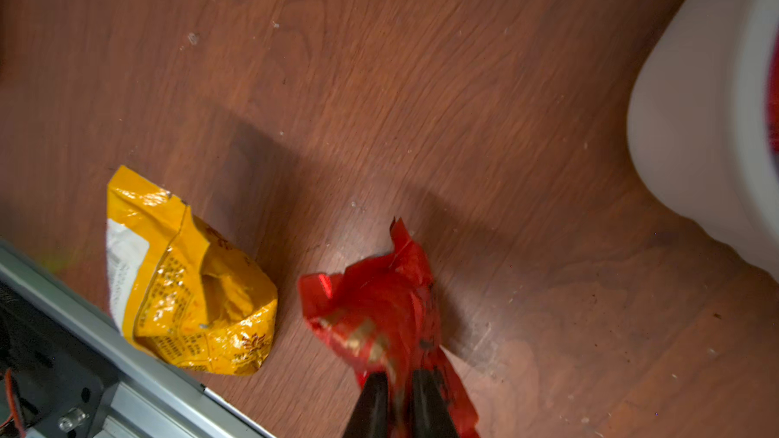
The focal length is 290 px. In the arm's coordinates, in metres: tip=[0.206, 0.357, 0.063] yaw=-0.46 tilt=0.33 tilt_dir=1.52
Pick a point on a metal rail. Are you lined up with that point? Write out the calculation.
Metal rail: pixel (134, 395)
Spot straight below the gripper: (418, 312)
Gap right in the image ≈ -0.178 m
Gap up in the image ≈ -0.066 m
Image right, in the arm's axes = (cos(yaw), sin(yaw)) = (cos(-0.46), sin(-0.46)) = (0.896, -0.444)
Image up, in the arm's axes = (-sin(yaw), cos(yaw)) = (0.444, 0.896)
Move = gap right × image right + gap up × image up = -0.178 × (0.896, -0.444) + (-0.066) × (0.444, 0.896) = (-0.189, 0.020) m
Target = tip + move = (0.206, 0.357) + (-0.189, 0.020) = (0.017, 0.377) m
Distance to move = √((-0.189)² + 0.020²) = 0.190 m
Lined up (within 0.02 m)? 0.190 ≥ 0.02, so no
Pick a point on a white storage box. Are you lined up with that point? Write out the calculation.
White storage box: pixel (701, 126)
Spot straight below the gripper: (418, 312)
Gap right in the image ≈ 0.075 m
Gap up in the image ≈ 0.077 m
Image right, in the arm's axes = (cos(yaw), sin(yaw)) = (cos(-0.46), sin(-0.46)) = (0.896, -0.444)
Image up, in the arm's axes = (-sin(yaw), cos(yaw)) = (0.444, 0.896)
Move = gap right × image right + gap up × image up = 0.075 × (0.896, -0.444) + 0.077 × (0.444, 0.896) = (0.101, 0.036) m
Target = tip + move = (0.206, 0.357) + (0.101, 0.036) = (0.307, 0.393) m
Distance to move = √(0.101² + 0.036²) = 0.107 m
Lined up (within 0.02 m)? 0.107 ≥ 0.02, so no
